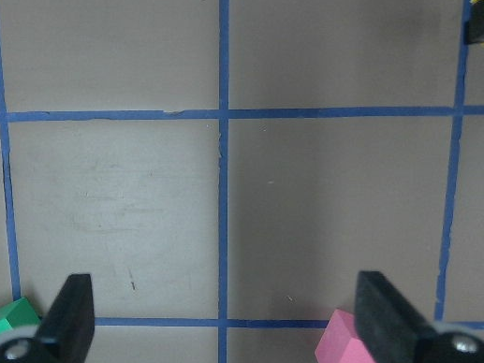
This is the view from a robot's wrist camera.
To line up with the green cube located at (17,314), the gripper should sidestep left.
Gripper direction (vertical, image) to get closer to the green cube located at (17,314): down.
